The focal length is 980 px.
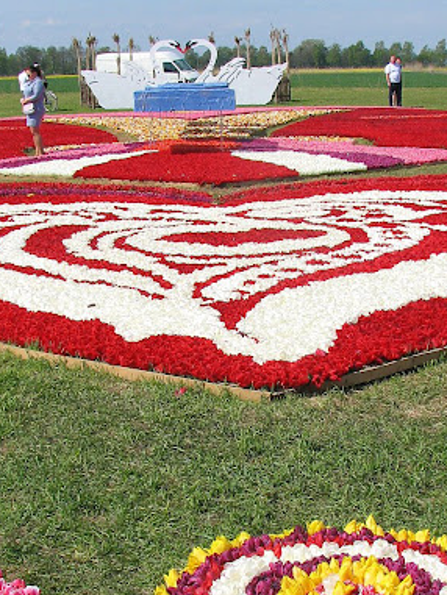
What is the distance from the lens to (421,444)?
14.3 feet

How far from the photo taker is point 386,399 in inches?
194

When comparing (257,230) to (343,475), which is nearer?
(343,475)

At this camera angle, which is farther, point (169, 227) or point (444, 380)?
point (169, 227)

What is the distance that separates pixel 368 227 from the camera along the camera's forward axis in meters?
9.11

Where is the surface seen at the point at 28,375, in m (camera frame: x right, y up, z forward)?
(-1.07, -0.43, 5.37)

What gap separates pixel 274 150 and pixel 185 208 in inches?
267

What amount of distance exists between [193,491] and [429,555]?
114cm

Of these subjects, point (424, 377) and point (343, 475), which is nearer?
point (343, 475)

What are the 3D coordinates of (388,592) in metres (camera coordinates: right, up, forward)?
(0.49, -0.88, 2.92)

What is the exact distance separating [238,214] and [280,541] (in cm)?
689

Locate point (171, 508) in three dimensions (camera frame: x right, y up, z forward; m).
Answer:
(-0.21, -0.83, 3.86)

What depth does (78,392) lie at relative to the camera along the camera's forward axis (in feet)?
16.7

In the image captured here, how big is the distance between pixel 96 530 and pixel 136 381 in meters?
1.57

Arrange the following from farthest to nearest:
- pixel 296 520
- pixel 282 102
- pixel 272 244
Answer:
pixel 282 102 → pixel 272 244 → pixel 296 520

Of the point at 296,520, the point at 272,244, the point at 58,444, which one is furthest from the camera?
the point at 272,244

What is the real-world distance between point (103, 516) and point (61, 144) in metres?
17.0

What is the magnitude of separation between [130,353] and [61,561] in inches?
78.6

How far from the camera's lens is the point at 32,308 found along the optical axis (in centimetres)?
655

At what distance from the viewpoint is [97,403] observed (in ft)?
16.2

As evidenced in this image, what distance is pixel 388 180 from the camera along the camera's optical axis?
12.5 meters

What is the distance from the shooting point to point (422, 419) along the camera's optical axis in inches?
184

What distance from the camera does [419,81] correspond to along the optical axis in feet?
186
